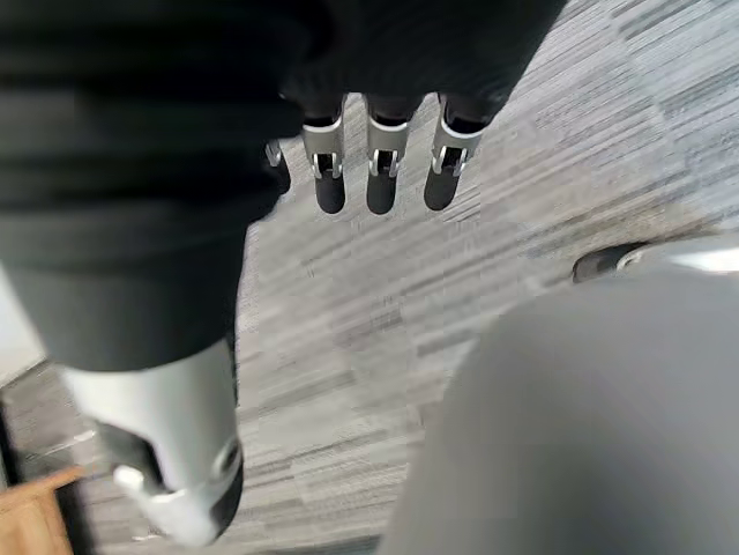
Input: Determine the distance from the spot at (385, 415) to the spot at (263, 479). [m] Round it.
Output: Roughly 0.33 meters.
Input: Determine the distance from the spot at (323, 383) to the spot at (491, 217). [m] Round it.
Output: Roughly 0.42 meters.
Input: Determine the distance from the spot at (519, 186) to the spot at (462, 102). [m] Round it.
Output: Roughly 0.50 meters.
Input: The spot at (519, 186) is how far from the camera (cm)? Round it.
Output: 53 centimeters from the camera.
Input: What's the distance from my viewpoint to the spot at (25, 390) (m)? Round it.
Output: I'd estimate 1.06 meters.
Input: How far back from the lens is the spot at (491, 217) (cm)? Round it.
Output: I'd estimate 55 centimeters.
